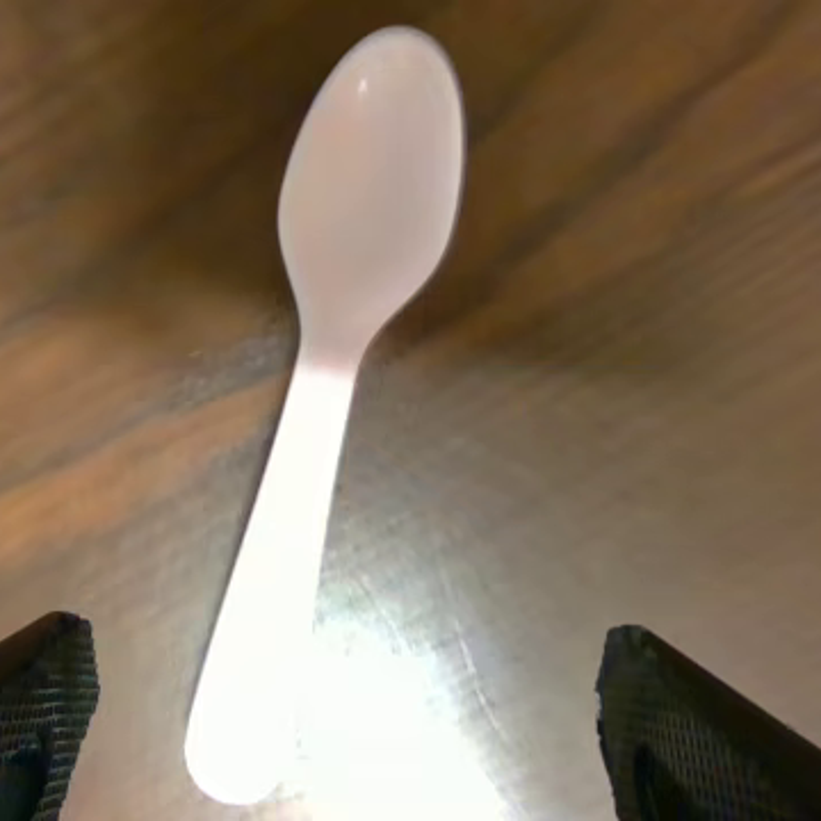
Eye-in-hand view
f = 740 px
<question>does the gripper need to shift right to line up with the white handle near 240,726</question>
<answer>Nope.</answer>
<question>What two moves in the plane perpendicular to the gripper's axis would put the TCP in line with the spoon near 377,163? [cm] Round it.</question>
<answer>Right: 1 centimetre and up: 5 centimetres.</answer>
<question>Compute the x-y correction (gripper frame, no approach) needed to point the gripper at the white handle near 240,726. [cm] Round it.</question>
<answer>Left: 2 centimetres and down: 6 centimetres.</answer>
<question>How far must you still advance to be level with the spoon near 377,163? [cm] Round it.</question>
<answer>~8 centimetres.</answer>
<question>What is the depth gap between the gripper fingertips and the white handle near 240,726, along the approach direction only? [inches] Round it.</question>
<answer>~2 inches.</answer>
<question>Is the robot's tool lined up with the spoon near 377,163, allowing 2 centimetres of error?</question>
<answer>Nope.</answer>
